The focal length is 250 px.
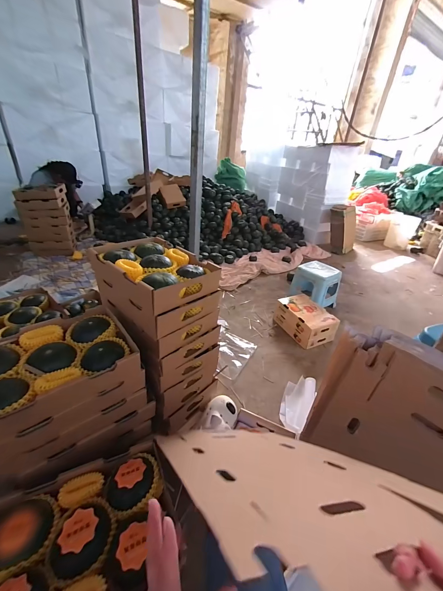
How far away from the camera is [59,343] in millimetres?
581

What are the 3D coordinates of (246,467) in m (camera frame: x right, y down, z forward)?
(0.042, 0.291, 0.428)

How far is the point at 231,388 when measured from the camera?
1.148 m

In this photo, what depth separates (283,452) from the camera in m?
0.529

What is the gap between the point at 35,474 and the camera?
54.2 centimetres

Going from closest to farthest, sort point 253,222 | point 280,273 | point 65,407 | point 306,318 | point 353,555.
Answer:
point 353,555 → point 65,407 → point 306,318 → point 280,273 → point 253,222

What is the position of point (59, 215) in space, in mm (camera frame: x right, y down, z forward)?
(-1509, -753, 2256)

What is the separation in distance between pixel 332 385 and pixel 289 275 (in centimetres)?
150.5

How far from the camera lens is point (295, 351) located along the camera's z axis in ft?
4.491

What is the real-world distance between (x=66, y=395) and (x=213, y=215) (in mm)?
2439

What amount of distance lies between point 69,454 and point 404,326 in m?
2.077

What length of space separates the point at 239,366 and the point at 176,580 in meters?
1.009

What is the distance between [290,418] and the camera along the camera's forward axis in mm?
1026

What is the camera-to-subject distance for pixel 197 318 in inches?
27.07

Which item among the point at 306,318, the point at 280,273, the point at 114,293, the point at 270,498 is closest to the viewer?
the point at 270,498

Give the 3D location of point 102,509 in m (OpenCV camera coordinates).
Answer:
(-0.226, 0.405, 0.483)

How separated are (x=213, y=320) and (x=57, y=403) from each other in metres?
0.414

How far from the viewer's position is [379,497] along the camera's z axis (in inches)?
13.79

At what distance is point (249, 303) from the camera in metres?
1.780

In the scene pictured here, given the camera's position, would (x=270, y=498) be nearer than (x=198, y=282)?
Yes

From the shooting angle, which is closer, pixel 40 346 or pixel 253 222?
pixel 40 346

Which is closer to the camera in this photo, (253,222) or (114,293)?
(114,293)

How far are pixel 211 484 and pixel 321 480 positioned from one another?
0.174 metres
